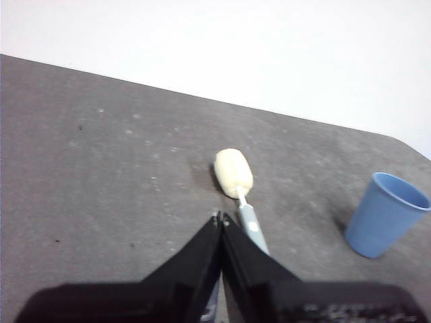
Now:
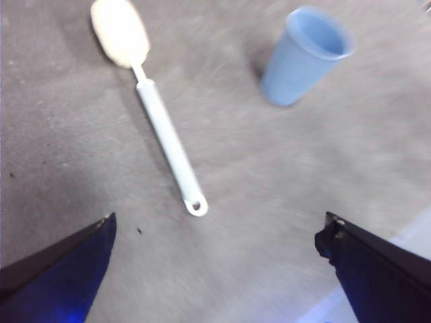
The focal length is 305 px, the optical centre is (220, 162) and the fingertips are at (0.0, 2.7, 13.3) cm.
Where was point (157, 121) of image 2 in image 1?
[253, 234]
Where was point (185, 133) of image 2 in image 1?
[274, 254]
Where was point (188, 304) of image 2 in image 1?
out of view
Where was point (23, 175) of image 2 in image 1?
[140, 248]
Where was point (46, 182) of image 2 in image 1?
[155, 258]
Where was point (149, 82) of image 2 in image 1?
[249, 206]
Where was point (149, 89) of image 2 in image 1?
[248, 210]
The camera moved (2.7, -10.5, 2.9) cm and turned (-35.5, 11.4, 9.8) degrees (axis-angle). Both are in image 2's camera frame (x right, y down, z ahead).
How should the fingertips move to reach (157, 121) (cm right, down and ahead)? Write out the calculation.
Same point in image 1: (253, 234)
Lens distortion: small
Corrected for the turn = (253, 234) rotated by (35.5, -11.4, -9.8) degrees = (186, 36)
Parallax in y = 36 - 121 = -85 px
Pixels from centre = 36 - 162 = -126 px
Depth = (focal length × move down - pixels from centre × move ahead) / parallax = (305 × (-10.5) - (-126) × 2.9) / (-85) = (-3202.5 - (-365.4)) / (-85) = -2837.1 / (-85) = 33.4 cm
Right of the camera = (x - centre x) × depth / focal length = (157 - 220) × 33.4 / 305 = -6.9 cm
Down from the camera = (y - centre y) × depth / focal length = (121 - 162) × 33.4 / 305 = -4.5 cm
Offset = (right, down, depth) - fingertips = (-6.9, -4.5, 33.4) - (0.0, 2.7, 13.3) = (-6.9, -7.2, 20.1) cm
Between the fingers? no
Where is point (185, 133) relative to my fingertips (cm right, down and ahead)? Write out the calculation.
Same point in image 1: (274, 254)
Lens distortion: small
Corrected for the turn = (274, 254) rotated by (35.5, -11.4, -9.8) degrees = (210, 54)
Parallax in y = 54 - 133 = -79 px
Pixels from centre = 54 - 162 = -108 px
Depth = (focal length × move down - pixels from centre × move ahead) / parallax = (305 × (-10.5) - (-108) × 2.9) / (-79) = (-3202.5 - (-313.2)) / (-79) = -2889.3 / (-79) = 36.6 cm
Right of the camera = (x - centre x) × depth / focal length = (185 - 220) × 36.6 / 305 = -4.2 cm
Down from the camera = (y - centre y) × depth / focal length = (133 - 162) × 36.6 / 305 = -3.5 cm
Offset = (right, down, depth) - fingertips = (-4.2, -3.5, 36.6) - (0.0, 2.7, 13.3) = (-4.2, -6.2, 23.3) cm
Between the fingers? no
